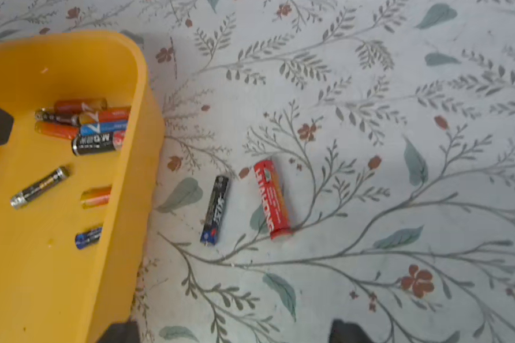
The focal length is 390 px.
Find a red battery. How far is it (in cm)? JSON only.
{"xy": [272, 197], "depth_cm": 23.9}
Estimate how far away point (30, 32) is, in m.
0.394
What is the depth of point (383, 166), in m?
0.246
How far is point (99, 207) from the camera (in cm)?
27.4
